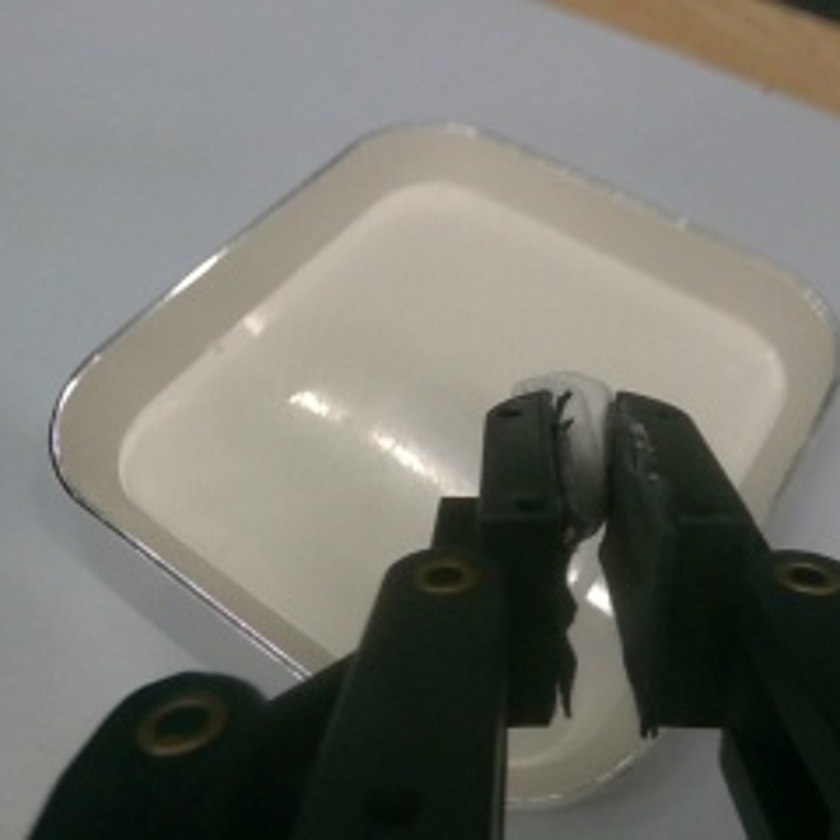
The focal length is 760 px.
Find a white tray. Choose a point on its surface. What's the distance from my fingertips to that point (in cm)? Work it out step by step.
Where the fingertips would meet: at (566, 463), depth ≈ 11.2 cm
White tray: at (453, 271), depth ≈ 22.0 cm
Forward = object depth - fingertip depth = 22.0 - 11.2 = 10.8 cm
Right of the fingertips ≈ -2.4 cm
Down from the fingertips ≈ -4.9 cm
Total distance = √(forward² + right² + down²) = √(10.8² + (-2.4)² + (-4.9)²) = 12.1 cm
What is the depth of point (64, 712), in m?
0.15
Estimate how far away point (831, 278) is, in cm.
22.7
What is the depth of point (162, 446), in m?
0.19
